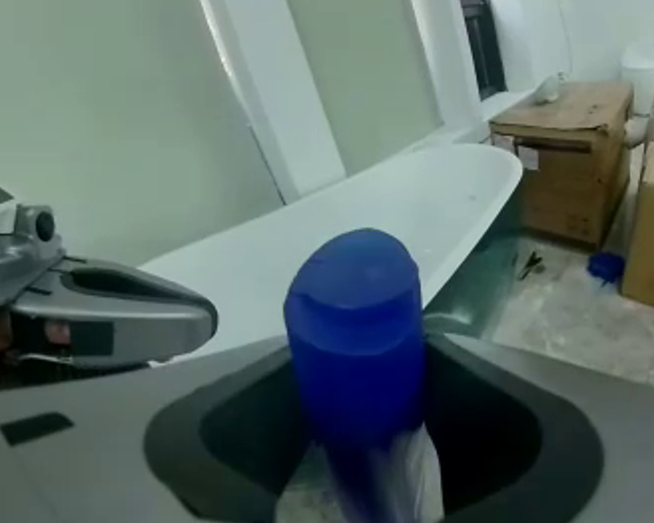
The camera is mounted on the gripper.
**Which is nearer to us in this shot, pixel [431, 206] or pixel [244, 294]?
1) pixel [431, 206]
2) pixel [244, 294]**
2

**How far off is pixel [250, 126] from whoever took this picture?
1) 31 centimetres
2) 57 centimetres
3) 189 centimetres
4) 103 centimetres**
4

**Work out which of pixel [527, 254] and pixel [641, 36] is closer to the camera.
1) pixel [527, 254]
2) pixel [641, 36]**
1

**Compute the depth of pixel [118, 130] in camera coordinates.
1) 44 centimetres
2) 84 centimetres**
2

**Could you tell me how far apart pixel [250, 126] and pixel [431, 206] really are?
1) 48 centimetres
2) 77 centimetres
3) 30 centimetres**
2

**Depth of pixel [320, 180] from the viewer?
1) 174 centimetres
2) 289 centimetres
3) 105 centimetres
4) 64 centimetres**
3

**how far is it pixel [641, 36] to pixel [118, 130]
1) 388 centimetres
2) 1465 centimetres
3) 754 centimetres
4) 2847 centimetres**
1

